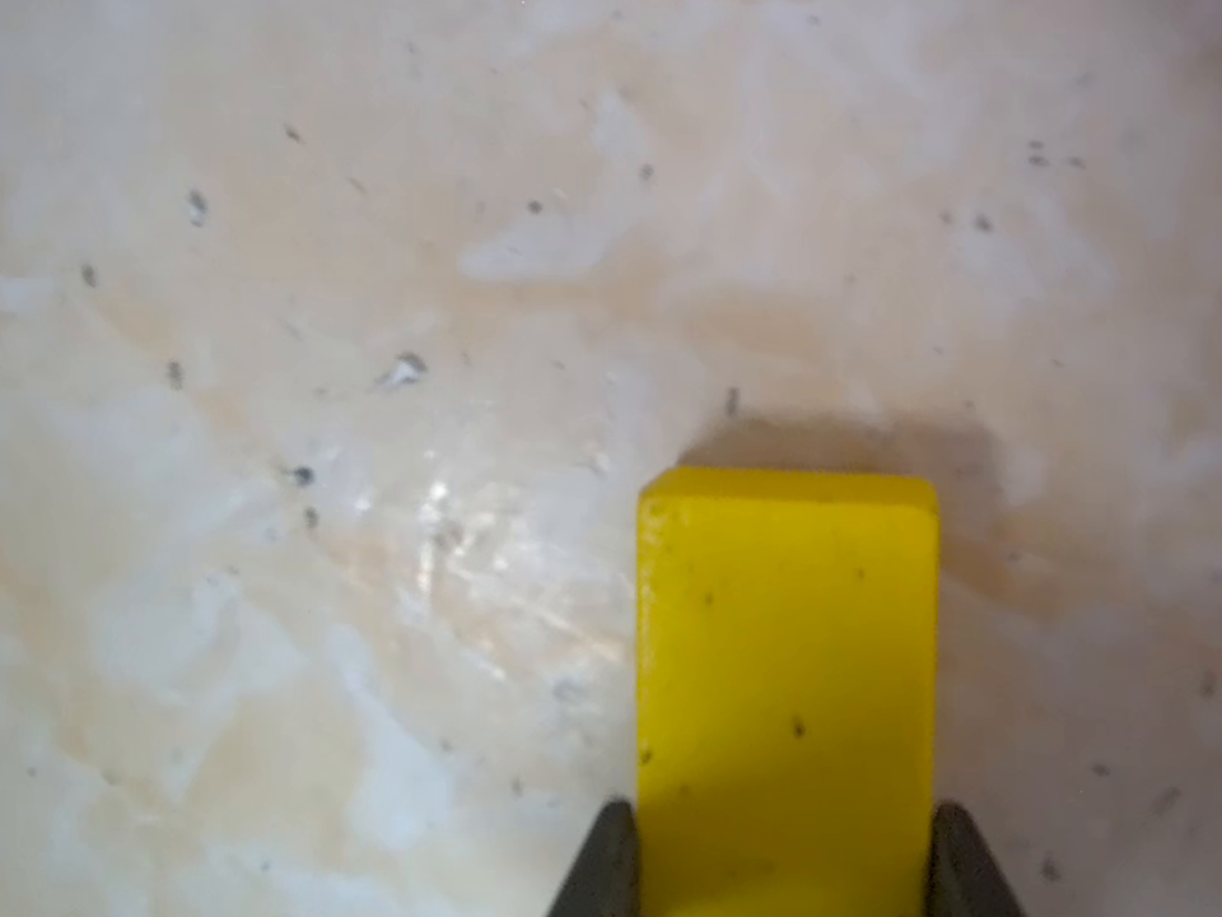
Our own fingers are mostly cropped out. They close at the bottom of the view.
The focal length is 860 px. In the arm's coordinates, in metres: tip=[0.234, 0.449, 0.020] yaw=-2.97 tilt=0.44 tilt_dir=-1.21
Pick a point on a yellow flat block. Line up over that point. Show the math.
Yellow flat block: at (787, 762)
Spot straight below the gripper: (744, 871)
Error right in the image ≈ 0.006 m
Error up in the image ≈ 0.014 m
Image right, in the arm's axes = (cos(yaw), sin(yaw)) = (cos(-2.97), sin(-2.97)) = (-0.985, -0.171)
Image up, in the arm's axes = (-sin(yaw), cos(yaw)) = (0.171, -0.985)
Move = error right × image right + error up × image up = 0.006 × (-0.985, -0.171) + 0.014 × (0.171, -0.985) = (-0.004, -0.015) m
Target = tip + move = (0.234, 0.449) + (-0.004, -0.015) = (0.230, 0.434) m
Length of the move = √((-0.004)² + (-0.015)²) = 0.016 m
Lined up before the move (within 0.02 m)? 0.016 < 0.02, so yes
